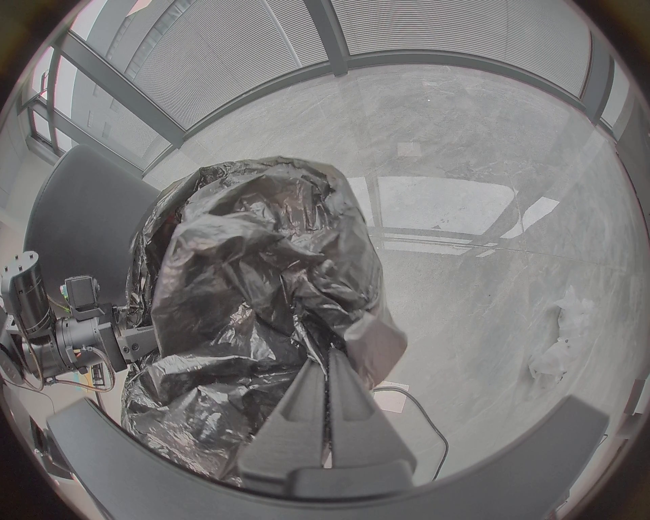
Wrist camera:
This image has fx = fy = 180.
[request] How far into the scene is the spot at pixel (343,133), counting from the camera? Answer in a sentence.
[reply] Its depth is about 17.1 in.
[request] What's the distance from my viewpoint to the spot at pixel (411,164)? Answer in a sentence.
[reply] That's 13.2 in.
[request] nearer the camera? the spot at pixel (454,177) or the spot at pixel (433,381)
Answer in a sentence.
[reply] The spot at pixel (433,381) is nearer.
